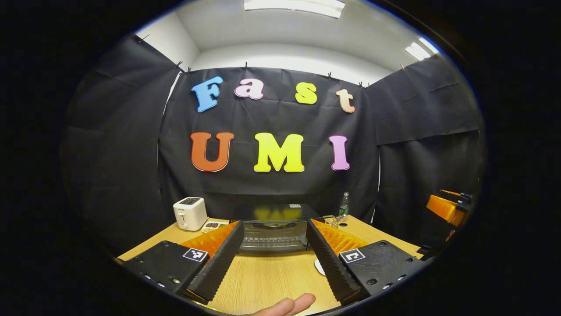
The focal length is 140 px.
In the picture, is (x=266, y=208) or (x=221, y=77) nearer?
(x=266, y=208)

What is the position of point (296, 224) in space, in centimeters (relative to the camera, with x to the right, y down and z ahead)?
(5.6, 22.5, 39.9)

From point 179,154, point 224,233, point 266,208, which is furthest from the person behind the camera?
point 179,154

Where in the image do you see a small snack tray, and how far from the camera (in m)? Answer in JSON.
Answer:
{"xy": [211, 226], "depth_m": 0.576}

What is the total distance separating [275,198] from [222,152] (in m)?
0.471

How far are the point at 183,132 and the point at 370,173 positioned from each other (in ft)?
4.614

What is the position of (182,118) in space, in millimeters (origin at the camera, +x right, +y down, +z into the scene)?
(-680, -344, 775)

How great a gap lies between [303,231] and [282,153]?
0.575 metres

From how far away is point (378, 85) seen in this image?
0.838m

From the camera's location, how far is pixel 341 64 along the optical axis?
3.330ft

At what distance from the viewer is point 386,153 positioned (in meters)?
0.840

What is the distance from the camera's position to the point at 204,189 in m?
0.791

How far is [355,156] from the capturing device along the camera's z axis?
931 mm

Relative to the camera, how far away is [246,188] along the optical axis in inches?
32.73

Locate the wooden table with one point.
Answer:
(263,281)

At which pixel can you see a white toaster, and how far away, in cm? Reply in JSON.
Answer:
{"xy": [189, 213], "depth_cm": 49.4}

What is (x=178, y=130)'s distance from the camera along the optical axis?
75.9 cm

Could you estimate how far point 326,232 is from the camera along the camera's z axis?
0.109 m

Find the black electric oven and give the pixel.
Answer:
[274,230]

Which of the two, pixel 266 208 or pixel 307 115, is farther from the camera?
pixel 307 115

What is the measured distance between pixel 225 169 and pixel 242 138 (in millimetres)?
256
